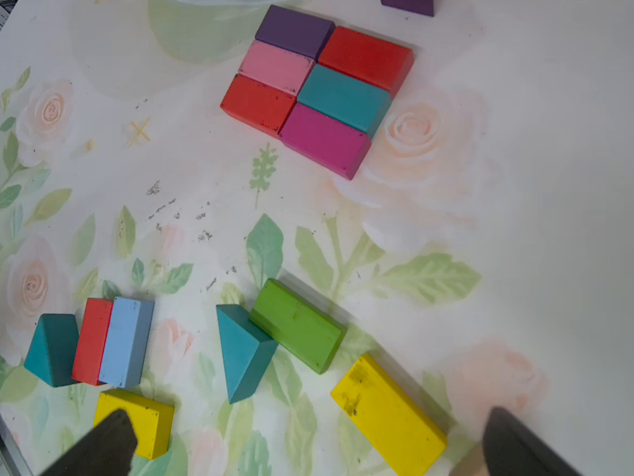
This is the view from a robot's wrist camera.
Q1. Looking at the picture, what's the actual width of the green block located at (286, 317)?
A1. Approx. 3.0 cm.

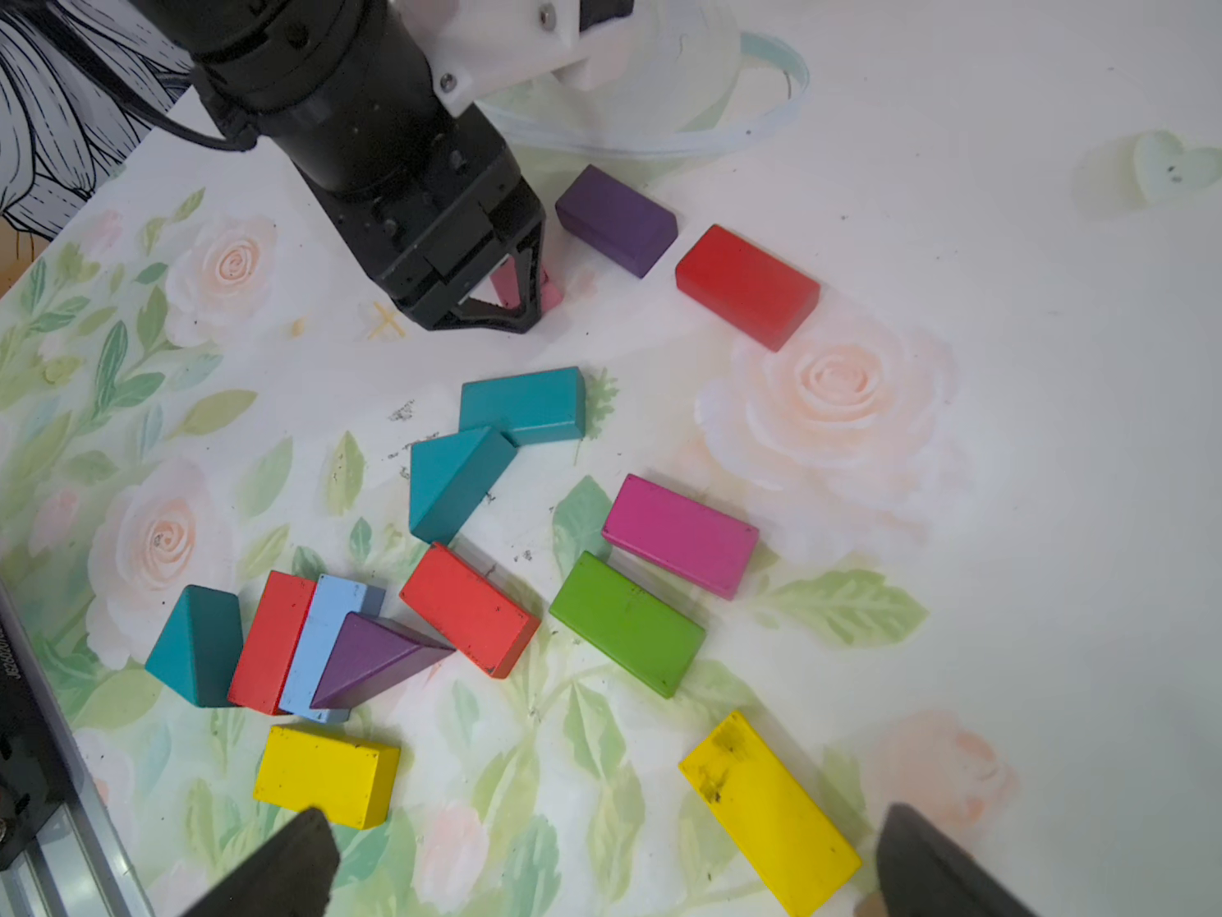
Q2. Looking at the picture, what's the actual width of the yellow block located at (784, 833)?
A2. Approx. 2.9 cm.

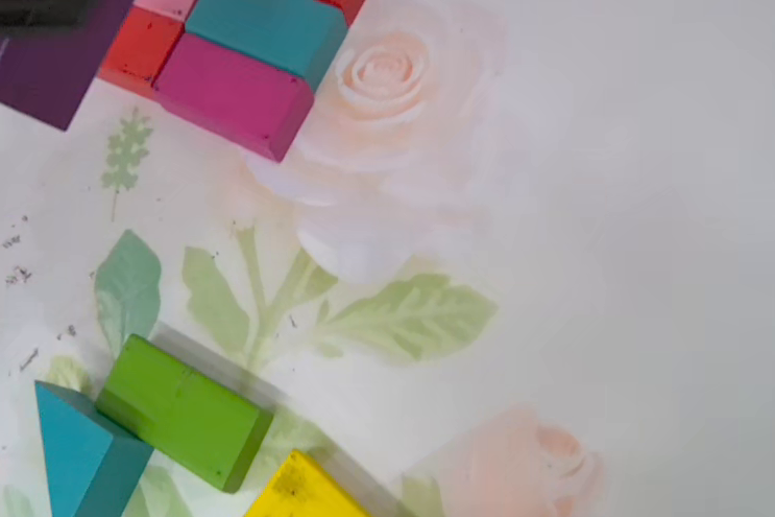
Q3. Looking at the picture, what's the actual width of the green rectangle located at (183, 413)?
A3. Approx. 2.9 cm.

